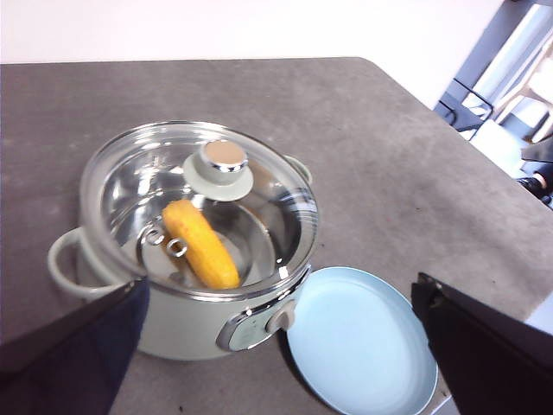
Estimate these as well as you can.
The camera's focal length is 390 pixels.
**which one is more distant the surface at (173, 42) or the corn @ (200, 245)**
surface at (173, 42)

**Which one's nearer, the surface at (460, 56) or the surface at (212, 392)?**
surface at (212, 392)

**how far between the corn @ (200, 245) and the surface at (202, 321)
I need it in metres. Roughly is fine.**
0.10

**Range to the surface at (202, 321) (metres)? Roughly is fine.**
0.34

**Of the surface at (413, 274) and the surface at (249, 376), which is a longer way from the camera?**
surface at (413, 274)

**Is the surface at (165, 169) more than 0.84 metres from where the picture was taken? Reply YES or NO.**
NO

